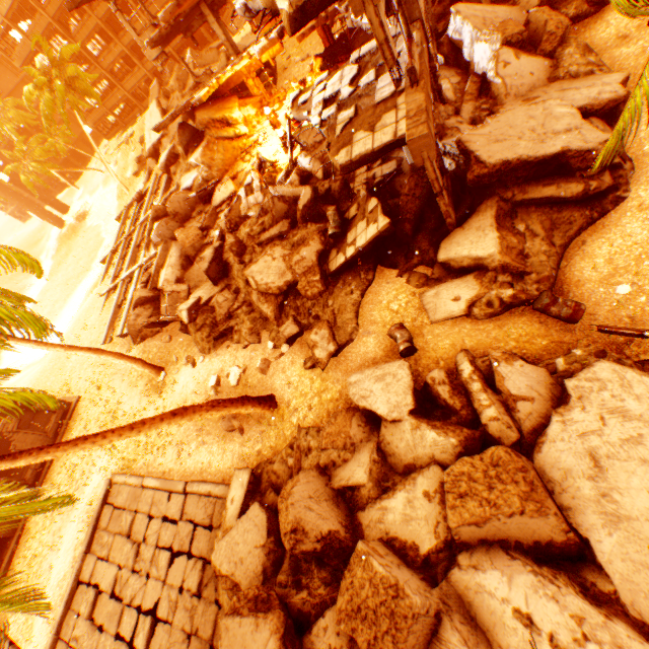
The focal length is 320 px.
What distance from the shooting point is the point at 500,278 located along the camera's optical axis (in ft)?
27.3

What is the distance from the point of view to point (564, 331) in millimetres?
7887

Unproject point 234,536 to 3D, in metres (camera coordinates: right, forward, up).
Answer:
(-2.27, 8.20, -5.37)

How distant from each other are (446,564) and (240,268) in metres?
11.3

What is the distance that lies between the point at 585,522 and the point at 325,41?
22.3 m

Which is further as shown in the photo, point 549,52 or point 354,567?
point 549,52

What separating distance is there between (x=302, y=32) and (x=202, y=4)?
7.84 metres

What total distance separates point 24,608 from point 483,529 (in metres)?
8.10

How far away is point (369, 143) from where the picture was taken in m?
7.51

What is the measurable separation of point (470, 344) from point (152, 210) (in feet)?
66.1

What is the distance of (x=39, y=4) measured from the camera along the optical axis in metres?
36.7

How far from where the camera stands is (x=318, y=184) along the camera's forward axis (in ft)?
42.0

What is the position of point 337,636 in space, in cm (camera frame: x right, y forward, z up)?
(21, 539, -518)

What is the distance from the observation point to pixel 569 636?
4277 millimetres

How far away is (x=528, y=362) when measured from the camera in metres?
7.72

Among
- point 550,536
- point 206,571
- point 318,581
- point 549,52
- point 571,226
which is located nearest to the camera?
point 550,536

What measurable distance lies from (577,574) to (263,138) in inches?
813

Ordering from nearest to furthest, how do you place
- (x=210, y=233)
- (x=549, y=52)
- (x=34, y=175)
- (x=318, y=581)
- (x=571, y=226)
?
1. (x=318, y=581)
2. (x=571, y=226)
3. (x=549, y=52)
4. (x=210, y=233)
5. (x=34, y=175)

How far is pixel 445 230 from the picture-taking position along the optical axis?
32.0ft

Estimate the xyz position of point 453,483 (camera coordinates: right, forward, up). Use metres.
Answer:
(2.28, 5.73, -2.80)

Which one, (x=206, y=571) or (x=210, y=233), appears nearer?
(x=206, y=571)

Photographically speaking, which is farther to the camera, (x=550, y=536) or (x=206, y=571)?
(x=206, y=571)

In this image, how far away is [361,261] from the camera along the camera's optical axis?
11.2 m
